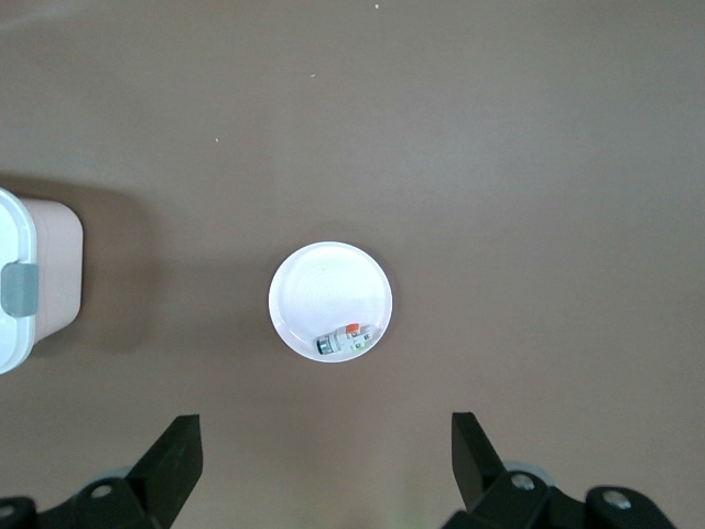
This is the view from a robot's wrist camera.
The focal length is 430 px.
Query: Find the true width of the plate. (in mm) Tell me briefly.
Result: Approximately 184 millimetres.
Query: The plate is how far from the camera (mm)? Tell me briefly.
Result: About 649 millimetres from the camera.
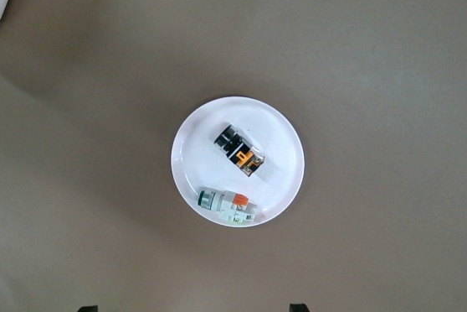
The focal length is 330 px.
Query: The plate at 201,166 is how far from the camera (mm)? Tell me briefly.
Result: About 472 millimetres from the camera.
